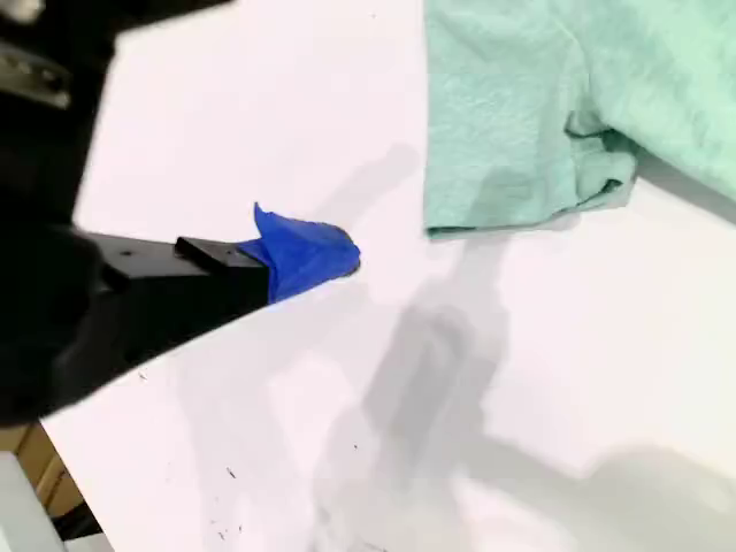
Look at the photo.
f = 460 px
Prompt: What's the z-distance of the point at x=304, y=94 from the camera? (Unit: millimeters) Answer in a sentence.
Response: The depth of the point at x=304, y=94 is 181mm.

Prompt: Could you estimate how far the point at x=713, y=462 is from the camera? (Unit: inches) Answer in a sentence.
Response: The point at x=713, y=462 appears at a camera distance of 3.8in.

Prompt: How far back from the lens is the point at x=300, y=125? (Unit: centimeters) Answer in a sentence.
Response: The point at x=300, y=125 has a depth from the camera of 18.2cm.

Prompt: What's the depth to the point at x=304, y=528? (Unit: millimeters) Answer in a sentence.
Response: From where the picture was taken, the point at x=304, y=528 is about 167mm away.

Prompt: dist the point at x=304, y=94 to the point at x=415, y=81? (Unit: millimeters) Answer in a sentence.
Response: The 3D distance between the point at x=304, y=94 and the point at x=415, y=81 comes to 53mm.

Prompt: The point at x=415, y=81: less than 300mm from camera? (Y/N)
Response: Y.

